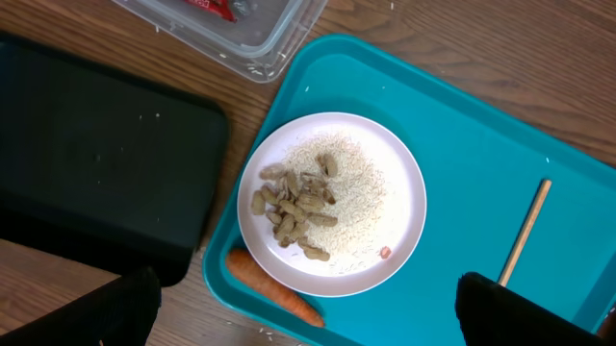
The carrot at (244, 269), left of the hand or right of it?
(A) right
(B) left
Answer:
(B) left
How far should the end effector advance along its axis to be level with the white plate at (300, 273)?
(A) 0.063 m
(B) 0.304 m
(C) 0.107 m
(D) 0.180 m
Answer:
(D) 0.180 m
Is the teal tray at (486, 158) positioned to the left or right of the gripper in this frame?
(A) right
(B) left
Answer:
(A) right
How far forward until the jaws are level with the teal tray?
(A) 0.348 m
(B) 0.226 m
Answer:
(B) 0.226 m
Along the approach axis, how far is the carrot ahead of the jaws?
(A) 0.737 m
(B) 0.351 m
(C) 1.546 m
(D) 0.167 m
Answer:
(D) 0.167 m
